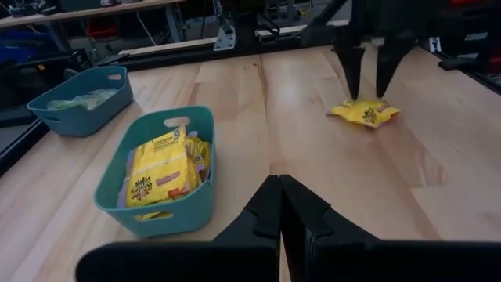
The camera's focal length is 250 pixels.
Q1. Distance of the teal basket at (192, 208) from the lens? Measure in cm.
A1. 22.9 centimetres

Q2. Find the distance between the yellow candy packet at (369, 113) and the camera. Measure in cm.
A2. 34.2 centimetres

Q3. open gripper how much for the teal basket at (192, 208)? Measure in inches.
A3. 4.3 inches

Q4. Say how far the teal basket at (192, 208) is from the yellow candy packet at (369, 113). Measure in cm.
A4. 26.1 centimetres

